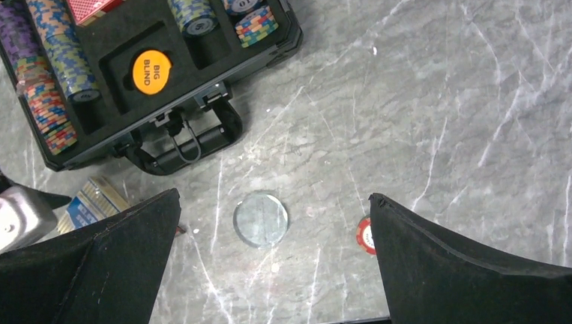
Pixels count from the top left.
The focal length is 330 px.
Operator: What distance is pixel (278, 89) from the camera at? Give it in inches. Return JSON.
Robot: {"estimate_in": 14.3}
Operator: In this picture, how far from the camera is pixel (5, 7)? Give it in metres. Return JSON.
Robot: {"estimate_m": 0.357}
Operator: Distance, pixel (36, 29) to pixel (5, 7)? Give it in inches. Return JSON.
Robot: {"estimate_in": 1.3}
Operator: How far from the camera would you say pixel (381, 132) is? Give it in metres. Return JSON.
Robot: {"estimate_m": 0.341}
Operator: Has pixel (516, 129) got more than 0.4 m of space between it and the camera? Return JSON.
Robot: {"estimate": false}
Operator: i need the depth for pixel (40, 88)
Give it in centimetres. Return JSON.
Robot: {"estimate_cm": 35.7}
